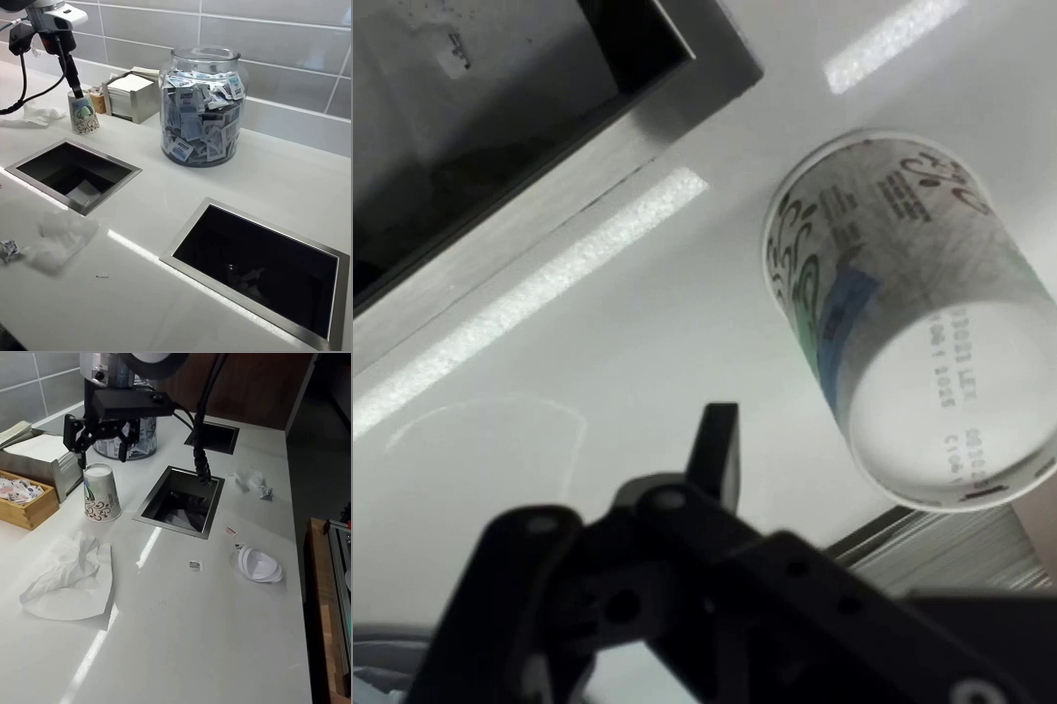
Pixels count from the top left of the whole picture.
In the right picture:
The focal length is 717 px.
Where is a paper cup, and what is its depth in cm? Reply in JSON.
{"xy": [927, 323], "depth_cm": 15.8}
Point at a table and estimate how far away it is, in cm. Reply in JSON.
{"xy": [653, 323], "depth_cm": 27.6}
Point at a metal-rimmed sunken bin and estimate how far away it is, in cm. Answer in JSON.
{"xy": [466, 256], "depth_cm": 25.5}
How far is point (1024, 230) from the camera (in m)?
0.27
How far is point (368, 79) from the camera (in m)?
0.37
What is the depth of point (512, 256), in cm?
25.7
